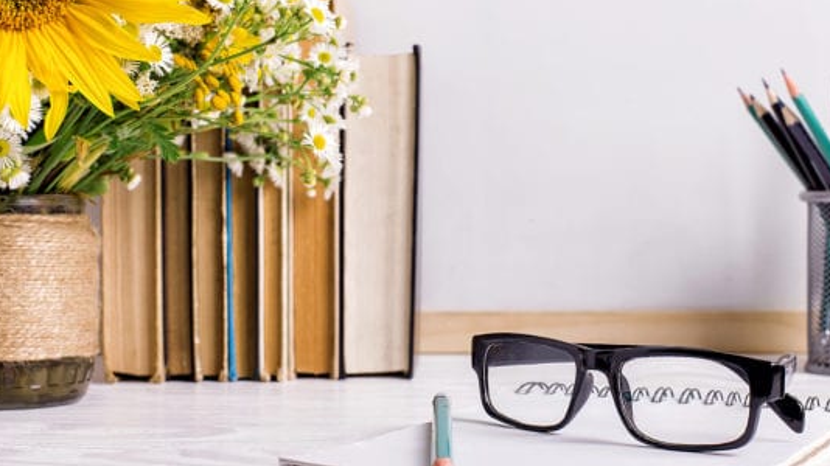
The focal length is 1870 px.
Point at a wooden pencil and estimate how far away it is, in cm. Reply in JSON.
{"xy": [790, 140], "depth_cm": 103.7}
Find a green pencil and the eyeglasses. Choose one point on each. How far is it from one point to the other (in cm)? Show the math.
Green pencil: pixel (819, 135), depth ≈ 104.3 cm
Eyeglasses: pixel (633, 389), depth ≈ 81.6 cm
Difference across the image ≈ 16.8 cm
Depth difference = 104.3 - 81.6 = 22.7 cm
Distance = √(difference across the image² + depth difference²) = √(16.8² + 22.7²) = 28.2 cm
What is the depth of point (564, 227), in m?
1.132
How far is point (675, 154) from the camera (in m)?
1.134
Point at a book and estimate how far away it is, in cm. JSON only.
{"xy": [381, 221], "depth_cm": 103.0}
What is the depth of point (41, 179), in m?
0.919
